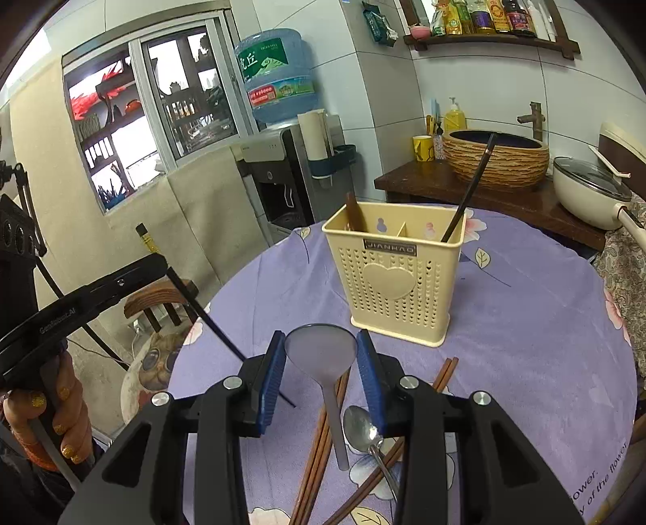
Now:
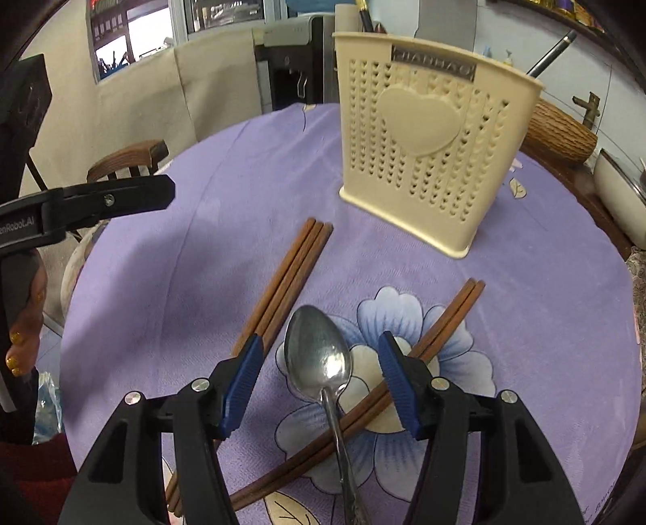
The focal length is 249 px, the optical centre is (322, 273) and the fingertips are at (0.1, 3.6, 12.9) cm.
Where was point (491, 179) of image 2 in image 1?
[442, 301]
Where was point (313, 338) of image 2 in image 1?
[358, 421]
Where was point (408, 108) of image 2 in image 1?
[382, 276]
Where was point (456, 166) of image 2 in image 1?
[419, 300]
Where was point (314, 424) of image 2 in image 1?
[369, 465]
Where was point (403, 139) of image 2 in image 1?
[383, 292]
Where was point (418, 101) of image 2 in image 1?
[387, 271]
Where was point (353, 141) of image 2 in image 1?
[352, 293]
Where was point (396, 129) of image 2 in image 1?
[378, 287]
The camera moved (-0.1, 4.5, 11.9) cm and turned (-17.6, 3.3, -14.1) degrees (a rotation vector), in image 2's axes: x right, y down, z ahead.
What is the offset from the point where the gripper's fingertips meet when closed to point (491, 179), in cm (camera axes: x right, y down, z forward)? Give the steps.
Match in image 1: (442, 301)
Lens distortion: too large to triangulate
Estimated depth ≈ 12.2 cm
Right of the camera ≈ 10.7 cm
Down from the camera ≈ -5.9 cm
Offset = (right, down, depth) - fingertips = (10.7, -5.9, 12.2) - (0.1, 3.6, 12.9) = (10.6, -9.5, -0.7) cm
Would closing now pinch that exact spot? no
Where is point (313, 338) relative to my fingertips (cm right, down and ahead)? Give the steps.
Match in image 1: (358, 421)
Lens distortion: too large to triangulate
Estimated depth ≈ 14.2 cm
Right of the camera = (x - centre x) * depth / focal length = (313 - 322) * 14.2 / 249 = -0.5 cm
Down from the camera = (y - centre y) * depth / focal length = (338 - 273) * 14.2 / 249 = 3.7 cm
Offset = (right, down, depth) - fingertips = (-0.5, 3.7, 14.2) - (0.1, 3.6, 12.9) = (-0.6, 0.1, 1.3) cm
Would closing now pinch that exact spot? maybe
